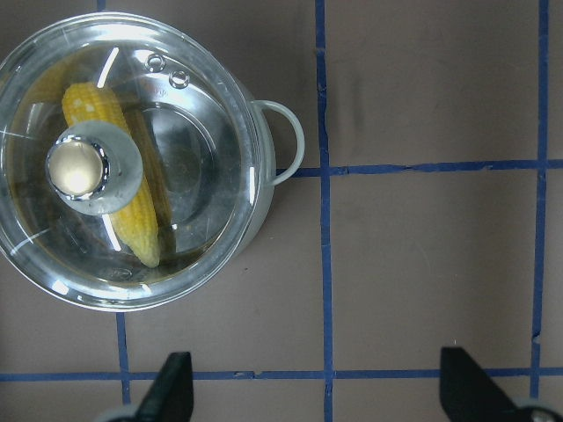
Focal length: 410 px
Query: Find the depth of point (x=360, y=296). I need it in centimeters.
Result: 47.0 centimeters, roughly.
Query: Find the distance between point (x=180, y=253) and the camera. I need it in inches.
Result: Close to 16.1 inches.
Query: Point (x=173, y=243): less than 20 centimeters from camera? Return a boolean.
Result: false
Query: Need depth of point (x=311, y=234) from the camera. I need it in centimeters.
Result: 46.5 centimeters.
